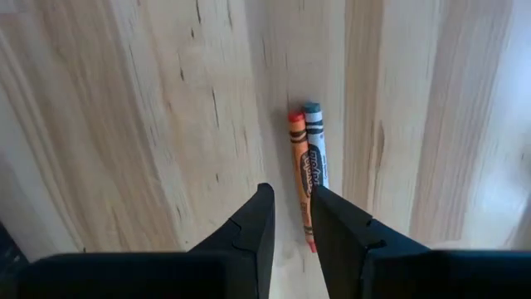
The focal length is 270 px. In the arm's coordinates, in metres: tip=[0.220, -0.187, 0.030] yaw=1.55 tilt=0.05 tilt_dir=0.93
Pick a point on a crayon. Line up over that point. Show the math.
Crayon: pixel (297, 127)
Where the gripper would land: (286, 155)
Offset right in the image ≈ 0.004 m
Offset up in the image ≈ 0.018 m
Image right, in the arm's axes = (cos(yaw), sin(yaw)) = (cos(1.55), sin(1.55)) = (0.021, 1.000)
Image up, in the arm's axes = (-sin(yaw), cos(yaw)) = (-1.000, 0.021)
Move = offset right · image right + offset up · image up = 0.004 · (0.021, 1.000) + 0.018 · (-1.000, 0.021) = (-0.018, 0.004) m
New position = tip + move = (0.220, -0.187) + (-0.018, 0.004) = (0.202, -0.183) m
Length of the move = √((-0.018)² + 0.004²) = 0.018 m
Lined up before moving (within 0.02 m)? 0.018 < 0.02, so yes
